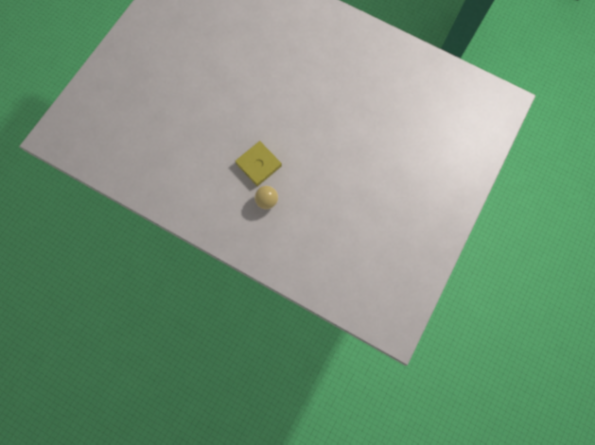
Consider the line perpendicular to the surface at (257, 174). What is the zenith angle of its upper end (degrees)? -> 1
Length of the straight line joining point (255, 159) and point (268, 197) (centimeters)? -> 11
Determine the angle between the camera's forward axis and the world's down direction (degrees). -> 15
